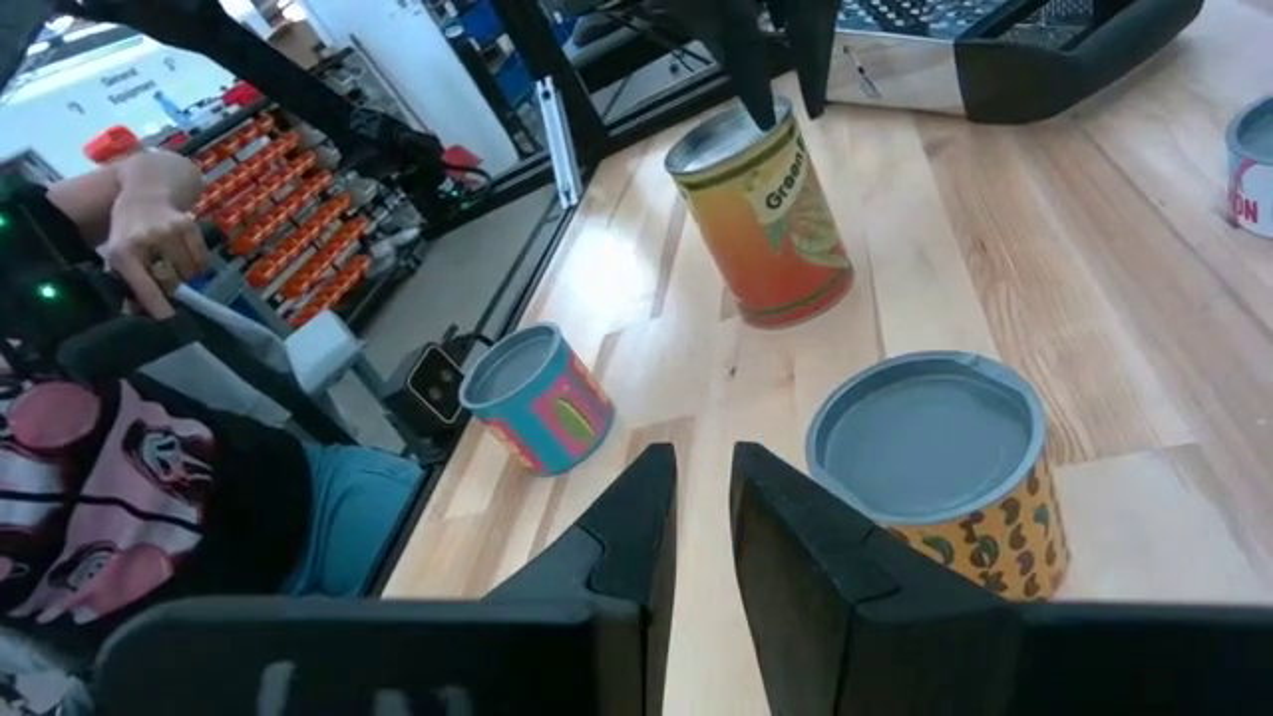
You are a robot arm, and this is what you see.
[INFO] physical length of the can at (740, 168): 0.12 m
